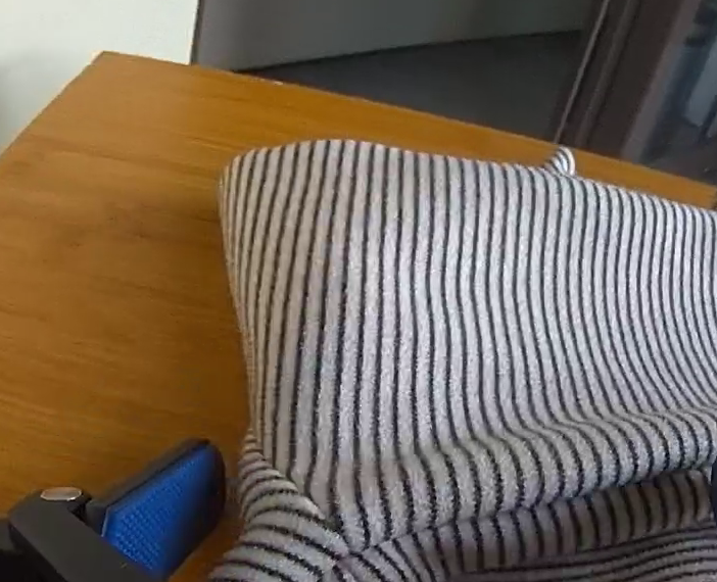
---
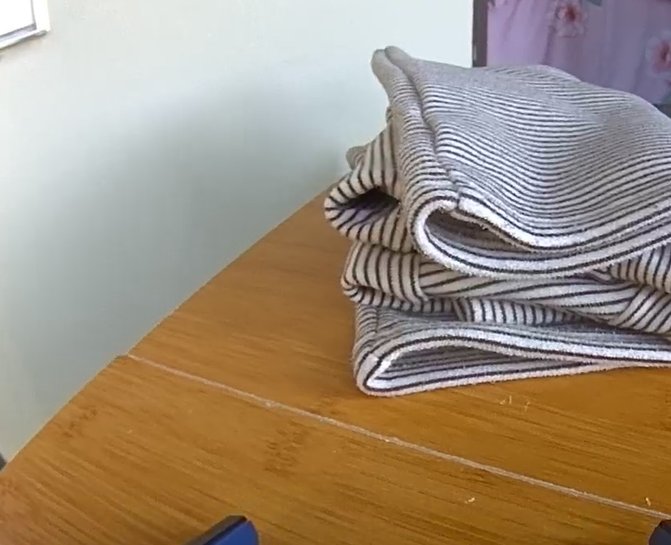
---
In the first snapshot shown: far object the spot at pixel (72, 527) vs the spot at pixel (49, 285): The spot at pixel (49, 285)
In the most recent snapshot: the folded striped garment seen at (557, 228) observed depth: 18.4 centimeters
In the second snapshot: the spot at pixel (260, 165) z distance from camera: 44.5 centimeters
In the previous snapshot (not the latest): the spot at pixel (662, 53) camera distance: 102.1 centimeters
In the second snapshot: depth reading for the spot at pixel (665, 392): 18.8 centimeters
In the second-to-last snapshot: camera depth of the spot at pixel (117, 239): 23.9 centimeters
